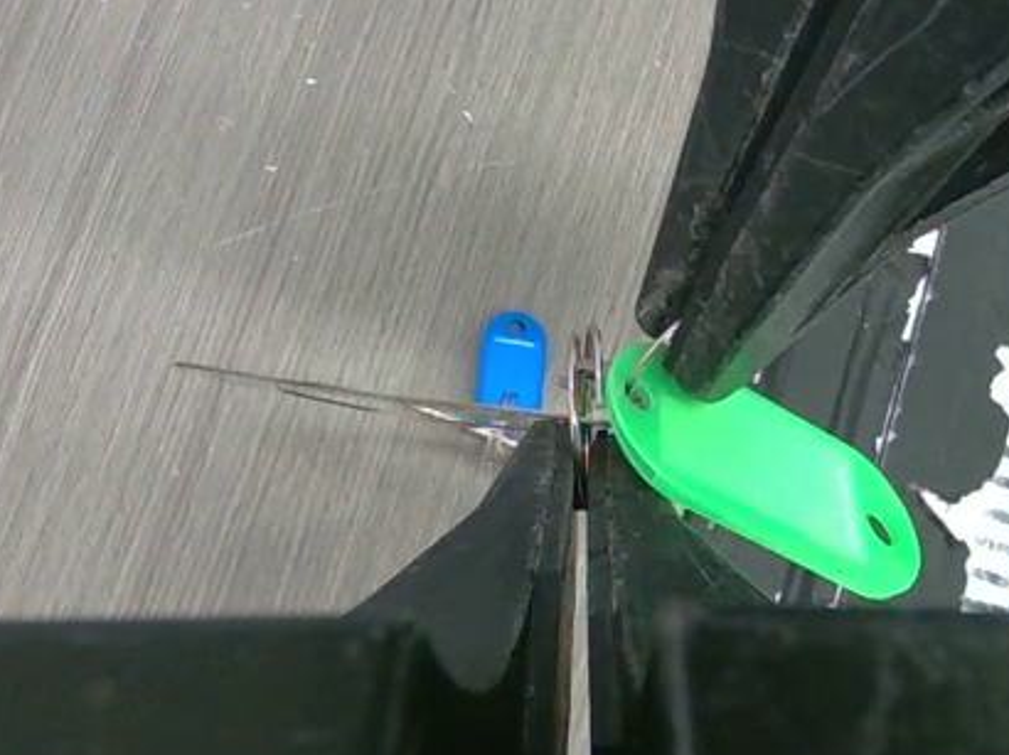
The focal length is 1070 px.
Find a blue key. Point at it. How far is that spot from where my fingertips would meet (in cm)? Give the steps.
Where the fingertips would meet: at (574, 443), depth ≈ 14.9 cm
Blue key: at (518, 345), depth ≈ 36.2 cm
Ahead = object depth - fingertip depth = 36.2 - 14.9 = 21.3 cm
Right of the fingertips ≈ -2.3 cm
Down from the fingertips ≈ -0.8 cm
Total distance = sqrt(ahead^2 + right^2 + down^2) = sqrt(21.3^2 + (-2.3)^2 + (-0.8)^2) = 21.4 cm
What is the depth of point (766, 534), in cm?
12.2
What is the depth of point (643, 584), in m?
0.089
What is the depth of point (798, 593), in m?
0.367
